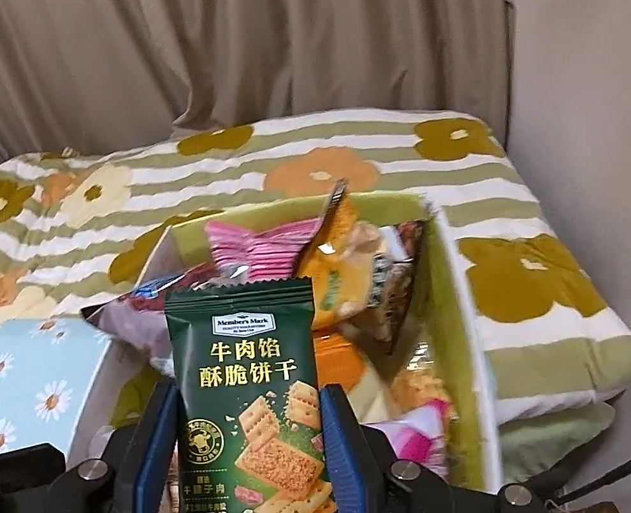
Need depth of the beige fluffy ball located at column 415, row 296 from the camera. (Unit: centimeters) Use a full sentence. No beige fluffy ball in view, so I can't say.
What distance separates the green-striped floral quilt located at column 309, row 161 from the camera? (Unit: centimeters) Use a full sentence. The depth of the green-striped floral quilt located at column 309, row 161 is 103.2 cm.
